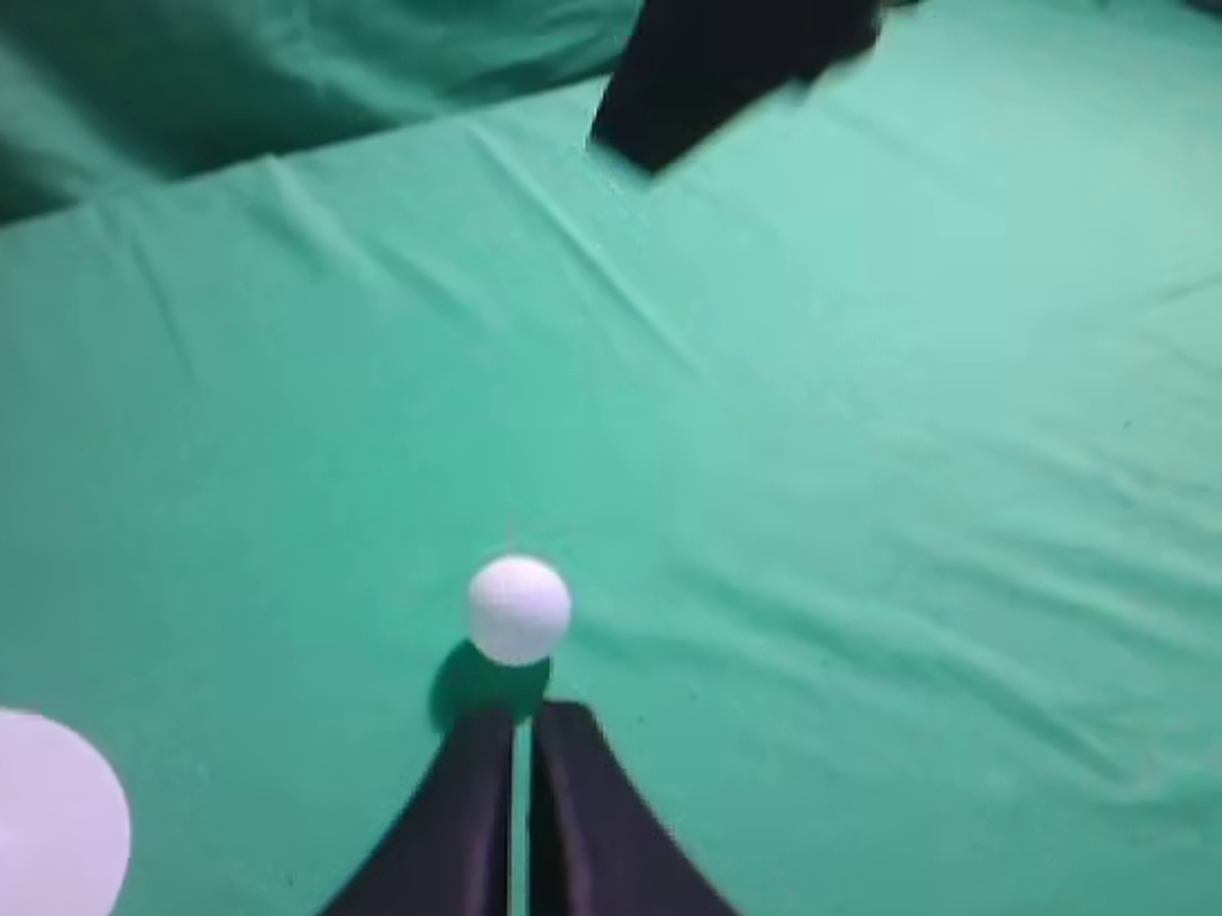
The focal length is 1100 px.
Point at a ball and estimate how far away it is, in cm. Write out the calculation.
Location: (519, 602)
Edge pixels: (520, 557), (520, 664)
Size in pixels = 664 - 557 = 107 px
Actual size ~ 4.0 cm
Depth = focal length * actual size / size in pixels = 1100 * 4.0 / 107 = 41.1 cm
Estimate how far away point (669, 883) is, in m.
0.082
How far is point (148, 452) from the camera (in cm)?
51.4
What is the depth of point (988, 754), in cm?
38.6
